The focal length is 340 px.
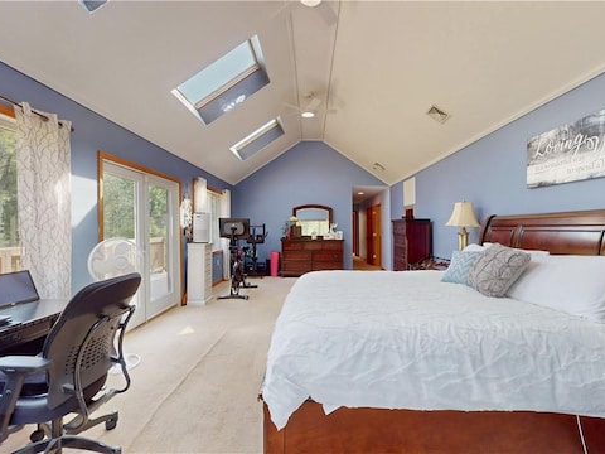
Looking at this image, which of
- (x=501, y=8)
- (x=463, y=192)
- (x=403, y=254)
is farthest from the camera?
(x=403, y=254)

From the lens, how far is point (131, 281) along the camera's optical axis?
168 cm

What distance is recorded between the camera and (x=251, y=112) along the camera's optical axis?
5004 millimetres

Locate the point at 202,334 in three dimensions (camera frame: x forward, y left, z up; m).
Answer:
(3.71, 1.10, -1.18)

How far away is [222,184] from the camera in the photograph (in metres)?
7.56

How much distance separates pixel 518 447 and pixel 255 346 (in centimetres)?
233

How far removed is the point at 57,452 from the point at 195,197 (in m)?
4.43

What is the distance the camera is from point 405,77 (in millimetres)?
3476

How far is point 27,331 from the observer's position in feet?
5.72

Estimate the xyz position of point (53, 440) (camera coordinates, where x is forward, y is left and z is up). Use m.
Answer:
(1.63, 1.19, -1.02)

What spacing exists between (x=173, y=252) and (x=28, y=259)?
8.83 feet

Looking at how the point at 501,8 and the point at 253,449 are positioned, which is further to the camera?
the point at 501,8

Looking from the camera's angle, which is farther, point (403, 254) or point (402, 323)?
point (403, 254)

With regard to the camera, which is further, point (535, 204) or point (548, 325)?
point (535, 204)

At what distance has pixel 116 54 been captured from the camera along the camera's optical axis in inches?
104

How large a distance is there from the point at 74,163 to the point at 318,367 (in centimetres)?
274

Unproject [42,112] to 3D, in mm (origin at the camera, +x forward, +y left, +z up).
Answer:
(2426, 1855, 814)

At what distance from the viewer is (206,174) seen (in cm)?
642

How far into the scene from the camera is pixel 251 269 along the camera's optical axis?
25.9 feet

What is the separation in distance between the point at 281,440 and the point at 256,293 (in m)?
4.49

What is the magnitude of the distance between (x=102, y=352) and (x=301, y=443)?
109 centimetres

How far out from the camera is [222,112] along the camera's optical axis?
4599 millimetres

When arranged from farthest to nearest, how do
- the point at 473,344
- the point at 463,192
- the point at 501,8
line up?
the point at 463,192 → the point at 501,8 → the point at 473,344
